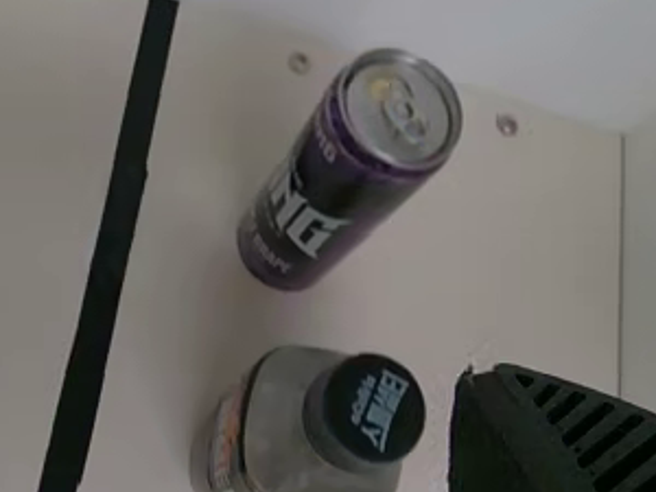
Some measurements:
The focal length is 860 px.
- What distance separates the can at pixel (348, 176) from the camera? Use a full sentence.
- In camera coordinates, the can at pixel (348, 176) has a depth of 14.3 inches.
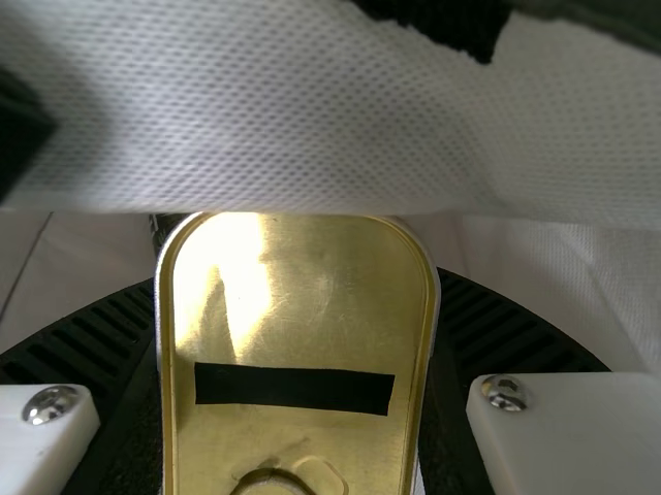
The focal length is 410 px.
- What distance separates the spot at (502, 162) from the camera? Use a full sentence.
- In camera coordinates, the spot at (502, 162) has a depth of 2.8 inches.
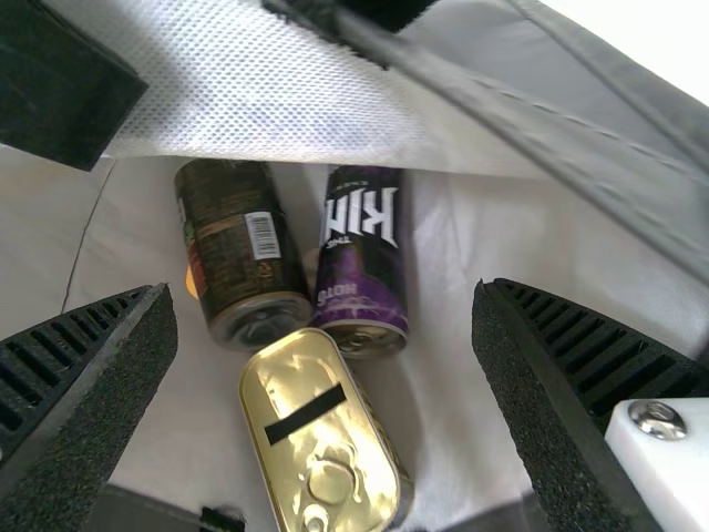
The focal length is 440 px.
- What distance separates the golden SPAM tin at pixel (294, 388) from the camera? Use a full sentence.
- In camera coordinates, the golden SPAM tin at pixel (294, 388) has a depth of 8.7 inches.
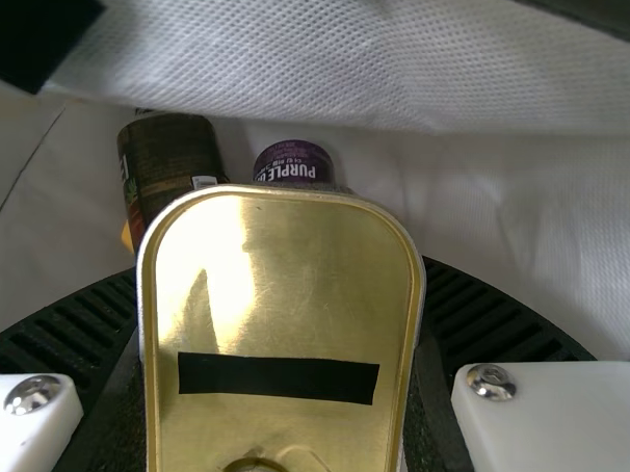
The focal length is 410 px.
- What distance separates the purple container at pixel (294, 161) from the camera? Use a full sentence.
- In camera coordinates, the purple container at pixel (294, 161) has a depth of 10.0 inches.
